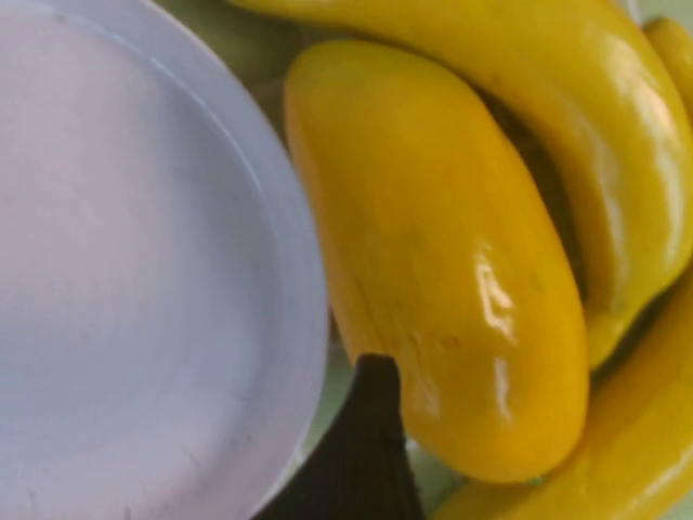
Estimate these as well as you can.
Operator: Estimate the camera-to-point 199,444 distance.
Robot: 20.9 cm
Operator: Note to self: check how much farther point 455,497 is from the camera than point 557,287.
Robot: 5.5 cm
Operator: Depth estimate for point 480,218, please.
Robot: 14.8 cm
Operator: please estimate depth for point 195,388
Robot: 20.6 cm
